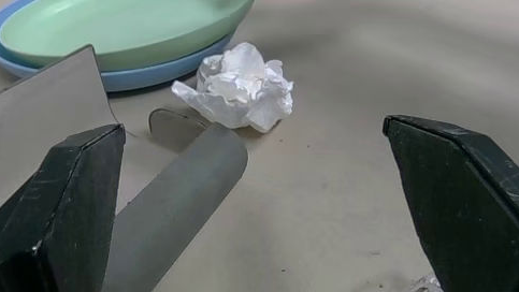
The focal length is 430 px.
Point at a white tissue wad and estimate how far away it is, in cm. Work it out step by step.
Position in the image: (242, 90)
Opposite edges: (211, 56), (268, 130)
Apparent size = sqrt((268 - 211)^2 + (130 - 56)^2) = 93 px
True size ≈ 5.4 cm
Distance = focal length * true size / apparent size = 430 * 5.4 / 93 = 25.0 cm
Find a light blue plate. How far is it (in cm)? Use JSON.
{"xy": [159, 74], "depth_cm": 27.1}
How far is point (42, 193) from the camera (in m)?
0.067
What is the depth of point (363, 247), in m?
0.178
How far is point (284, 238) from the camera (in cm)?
18.2
